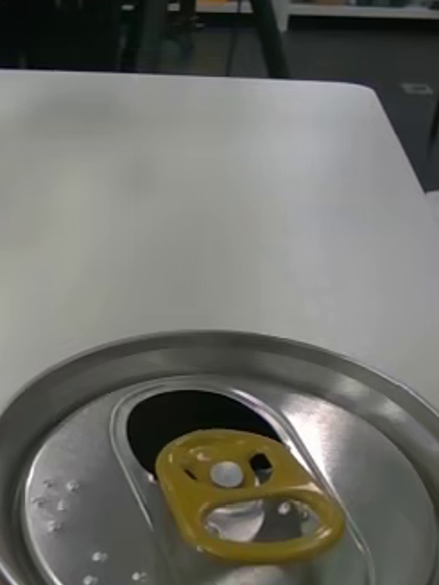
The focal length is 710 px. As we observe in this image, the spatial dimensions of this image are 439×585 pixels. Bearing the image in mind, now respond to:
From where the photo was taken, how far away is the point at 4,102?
0.74 metres

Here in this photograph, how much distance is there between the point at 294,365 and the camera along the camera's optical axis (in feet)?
0.31

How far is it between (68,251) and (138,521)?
1.198 feet

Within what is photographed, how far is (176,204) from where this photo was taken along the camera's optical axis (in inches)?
19.73

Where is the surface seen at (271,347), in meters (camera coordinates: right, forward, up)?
(0.007, 0.097, -0.008)

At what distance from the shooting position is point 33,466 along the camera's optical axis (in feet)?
0.25

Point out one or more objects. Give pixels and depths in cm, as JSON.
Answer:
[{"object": "can", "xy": [228, 537], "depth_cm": 6.9}]

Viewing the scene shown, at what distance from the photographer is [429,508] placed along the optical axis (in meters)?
0.08

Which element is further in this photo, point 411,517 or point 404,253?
point 404,253

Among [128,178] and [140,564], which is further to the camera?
[128,178]

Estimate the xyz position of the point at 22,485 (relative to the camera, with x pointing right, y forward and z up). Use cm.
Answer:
(-2.2, 7.5, -2.2)

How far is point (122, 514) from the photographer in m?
0.07

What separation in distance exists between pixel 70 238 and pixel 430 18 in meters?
5.47

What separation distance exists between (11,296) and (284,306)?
144 mm

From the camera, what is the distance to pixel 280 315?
0.36 meters

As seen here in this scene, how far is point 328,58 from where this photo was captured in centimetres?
448.6

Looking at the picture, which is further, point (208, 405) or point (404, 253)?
point (404, 253)

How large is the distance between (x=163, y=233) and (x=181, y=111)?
30.6 centimetres
